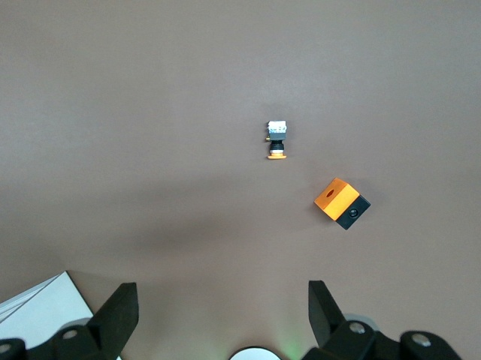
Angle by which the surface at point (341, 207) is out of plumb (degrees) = 89
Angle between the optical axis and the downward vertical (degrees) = 10
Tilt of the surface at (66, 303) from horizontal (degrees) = 88
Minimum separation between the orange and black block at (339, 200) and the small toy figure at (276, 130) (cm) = 11
